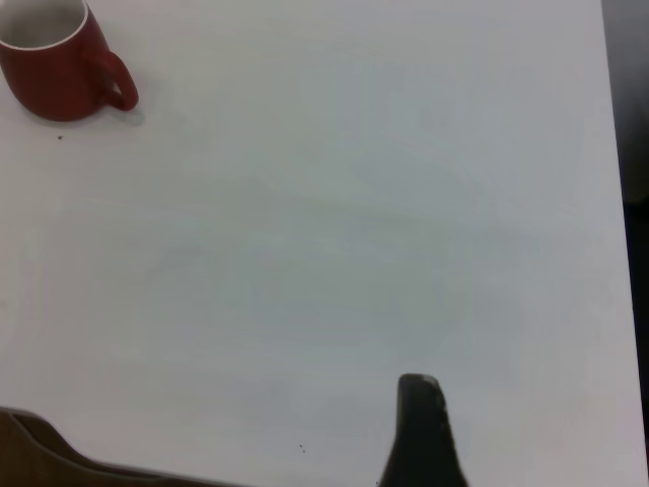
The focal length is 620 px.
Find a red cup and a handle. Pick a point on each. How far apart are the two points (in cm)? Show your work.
Red cup: pixel (62, 71), depth ≈ 52.2 cm
Handle: pixel (125, 100), depth ≈ 56.3 cm
Gap in the image plane ≈ 4.2 cm
Depth gap = 56.3 − 52.2 = 4.1 cm
Straight-line distance = √(gap in the image plane² + depth gap²) = √(4.2² + 4.1²) = 5.9 cm
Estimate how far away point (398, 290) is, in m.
0.518
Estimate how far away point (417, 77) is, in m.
0.633
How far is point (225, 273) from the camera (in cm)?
51.8
